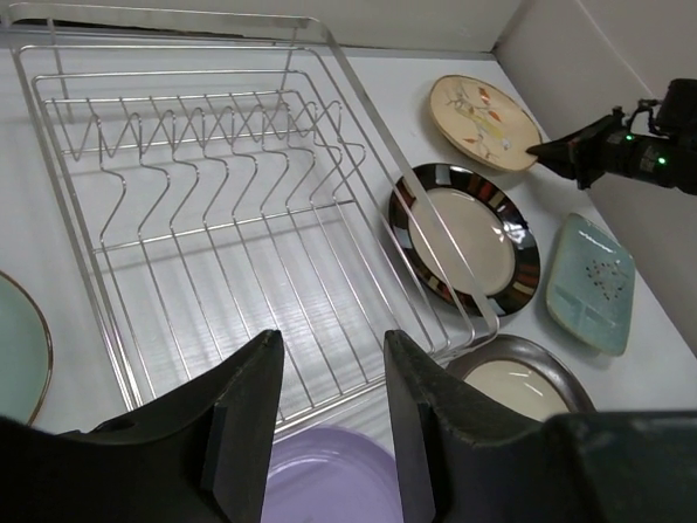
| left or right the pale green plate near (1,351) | left |
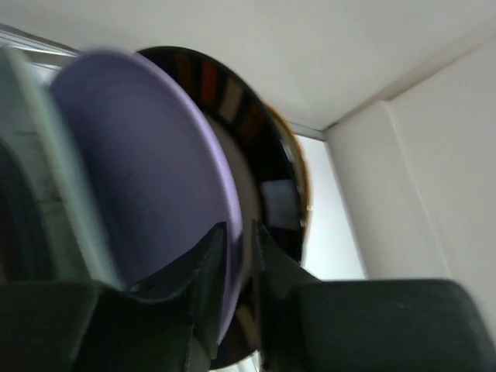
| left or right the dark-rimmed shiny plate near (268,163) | right |
